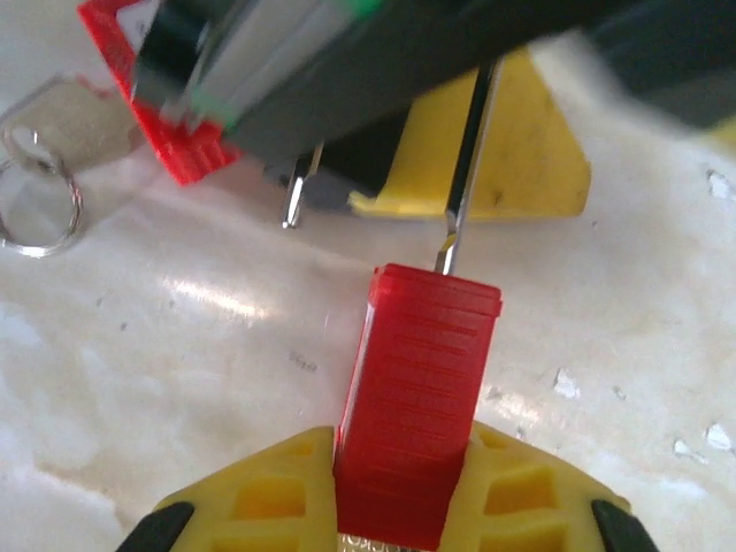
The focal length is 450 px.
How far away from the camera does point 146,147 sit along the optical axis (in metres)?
0.11

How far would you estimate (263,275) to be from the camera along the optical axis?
11.3cm

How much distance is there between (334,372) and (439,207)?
4.8 centimetres

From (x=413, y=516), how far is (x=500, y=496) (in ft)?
0.05

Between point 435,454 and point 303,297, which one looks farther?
point 303,297

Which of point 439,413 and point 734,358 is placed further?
point 734,358

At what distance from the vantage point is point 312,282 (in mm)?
114

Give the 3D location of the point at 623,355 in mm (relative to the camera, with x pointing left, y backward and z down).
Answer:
(-70, -123, 21)

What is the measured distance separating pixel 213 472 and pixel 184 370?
25 mm

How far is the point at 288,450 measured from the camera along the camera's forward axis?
0.08 metres

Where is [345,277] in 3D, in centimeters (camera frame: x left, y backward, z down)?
(0.6, -11.5, -0.1)

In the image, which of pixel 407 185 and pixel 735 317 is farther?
pixel 735 317

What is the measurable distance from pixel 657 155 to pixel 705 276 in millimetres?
38

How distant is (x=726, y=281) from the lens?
0.427 ft

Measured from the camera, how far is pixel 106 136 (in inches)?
4.37

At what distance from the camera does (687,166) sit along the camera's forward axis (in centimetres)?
13.3

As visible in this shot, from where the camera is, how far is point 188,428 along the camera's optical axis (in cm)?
10.6

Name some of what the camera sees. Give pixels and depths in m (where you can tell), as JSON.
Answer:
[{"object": "wire key ring", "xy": [36, 213]}, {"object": "red ribbed plastic padlock", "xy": [424, 367], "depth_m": 0.076}, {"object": "flat silver key", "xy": [66, 115], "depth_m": 0.111}, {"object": "thin metal shackle", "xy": [469, 161], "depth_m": 0.093}]
